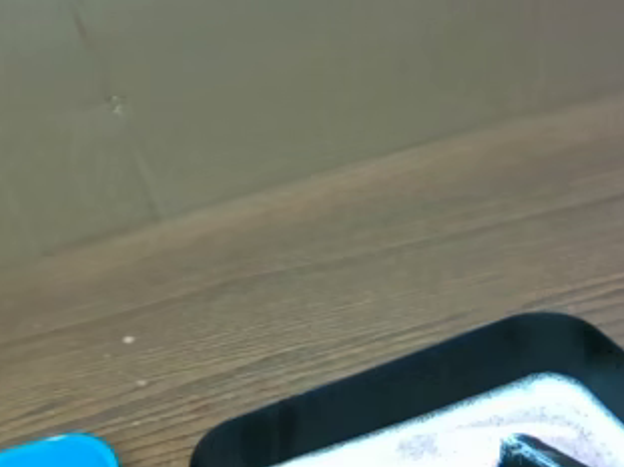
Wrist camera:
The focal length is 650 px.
[request] Is the spot at (179, 137) nearer than 30 centimetres to the camera or not?
[reply] No.
[request] what is distance of the spot at (470, 15) to the camera
Report lengths in centimeters. Answer in a sentence.
[reply] In camera coordinates, the spot at (470, 15) has a depth of 58.5 centimetres.
[request] Depth-wise, which is further back, the spot at (318, 209) or the spot at (382, 245)? Answer in a sentence.
[reply] From the camera's viewpoint, the farther of the spot at (318, 209) and the spot at (382, 245) is the spot at (318, 209).
[request] Of the two, the spot at (99, 235) and the spot at (119, 295), which is closest to the camera? Answer in a sentence.
[reply] Of the spot at (99, 235) and the spot at (119, 295), nearest the camera position is the spot at (119, 295).
